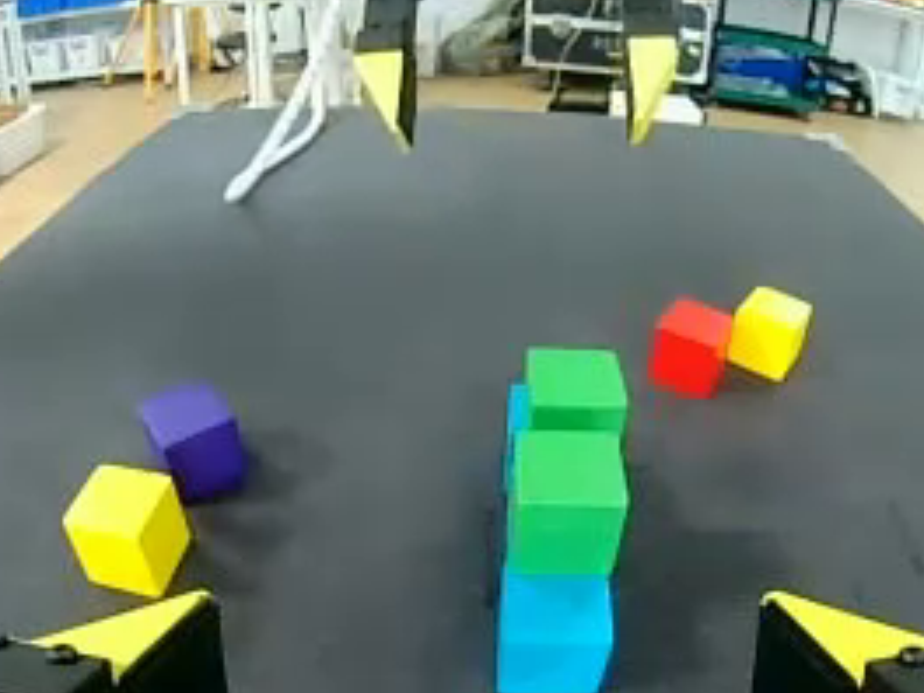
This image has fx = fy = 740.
* **the red cube at column 691, row 334 or the yellow cube at column 124, row 519 farther away:** The red cube.
* **the green cube at column 568, row 484 width, estimated:** 3.1 centimeters.
* **Euclidean distance the red cube at column 691, row 334 to the yellow cube at column 124, row 519:** 24.0 centimeters.
* **the green cube at column 568, row 484 or the purple cube at column 187, row 421 farther away:** The purple cube.
